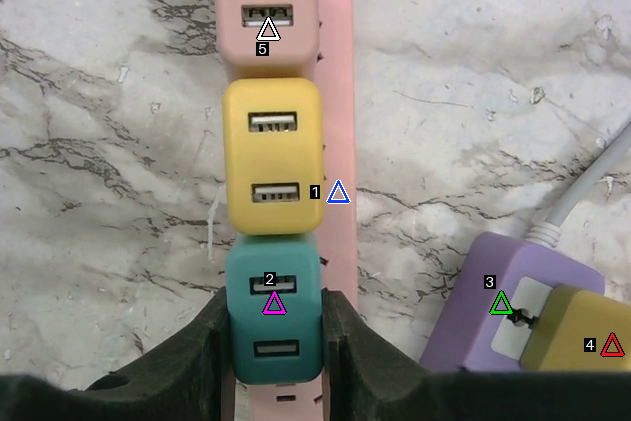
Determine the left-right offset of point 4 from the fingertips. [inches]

Right by 4.4 inches.

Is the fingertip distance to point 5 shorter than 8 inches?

Yes.

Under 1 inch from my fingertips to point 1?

No.

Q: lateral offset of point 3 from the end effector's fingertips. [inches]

Right by 3.5 inches.

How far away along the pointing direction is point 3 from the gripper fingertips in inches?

~0.5 inches.

